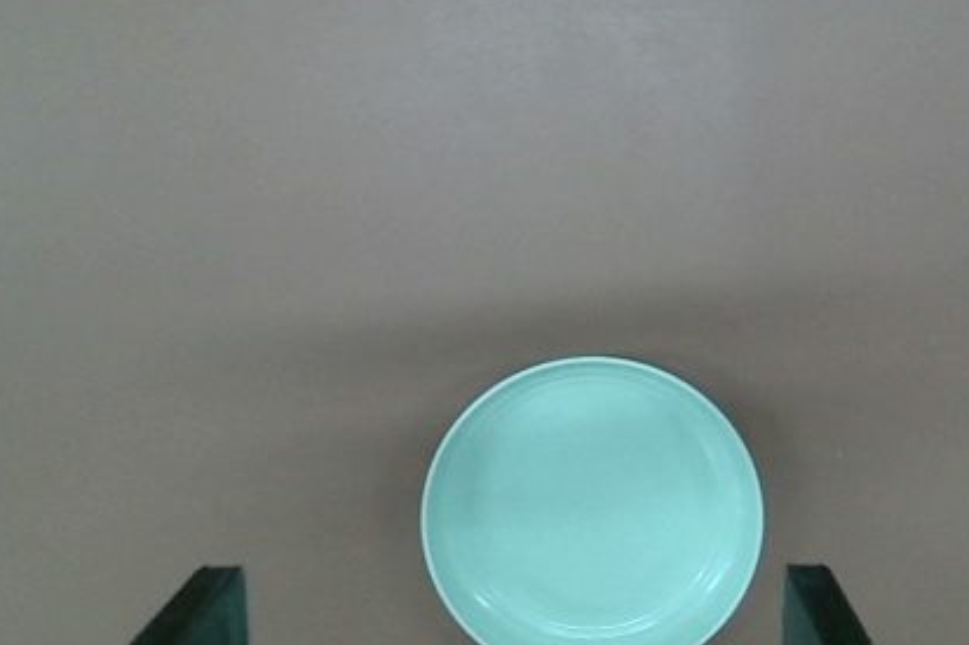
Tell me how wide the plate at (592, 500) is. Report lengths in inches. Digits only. 7.7
